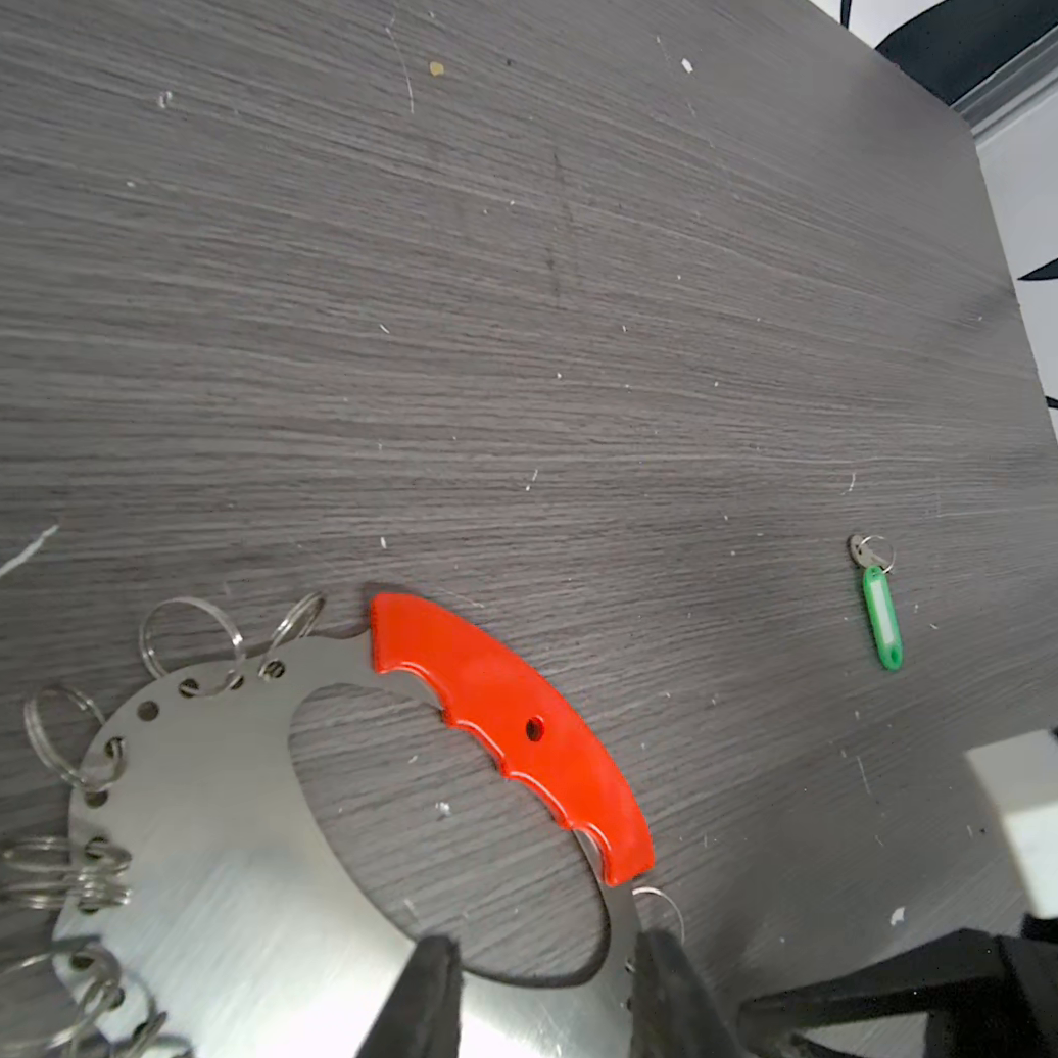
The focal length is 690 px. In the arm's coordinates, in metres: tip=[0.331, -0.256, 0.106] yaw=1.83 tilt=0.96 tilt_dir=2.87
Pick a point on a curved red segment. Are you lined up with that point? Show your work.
Curved red segment: pixel (500, 702)
Spot straight below the gripper: (321, 914)
Offset right in the image ≈ 0.048 m
Offset up in the image ≈ 0.051 m
Image right, in the arm's axes = (cos(yaw), sin(yaw)) = (cos(1.83), sin(1.83)) = (-0.256, 0.967)
Image up, in the arm's axes = (-sin(yaw), cos(yaw)) = (-0.967, -0.256)
Move = offset right · image right + offset up · image up = 0.048 · (-0.256, 0.967) + 0.051 · (-0.967, -0.256) = (-0.062, 0.033) m
New position = tip + move = (0.331, -0.256) + (-0.062, 0.033) = (0.269, -0.223) m
Length of the move = √((-0.062)² + 0.033²) = 0.070 m
Lined up (within 0.02 m)? 0.070 ≥ 0.02, so no
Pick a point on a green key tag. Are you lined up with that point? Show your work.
Green key tag: pixel (881, 617)
Spot straight below the gripper: (321, 914)
Offset right in the image ≈ 0.262 m
Offset up in the image ≈ 0.107 m
Image right, in the arm's axes = (cos(yaw), sin(yaw)) = (cos(1.83), sin(1.83)) = (-0.256, 0.967)
Image up, in the arm's axes = (-sin(yaw), cos(yaw)) = (-0.967, -0.256)
Move = offset right · image right + offset up · image up = 0.262 · (-0.256, 0.967) + 0.107 · (-0.967, -0.256) = (-0.171, 0.226) m
New position = tip + move = (0.331, -0.256) + (-0.171, 0.226) = (0.160, -0.030) m
Length of the move = √((-0.171)² + 0.226²) = 0.283 m
Lined up (within 0.02 m)? 0.283 ≥ 0.02, so no
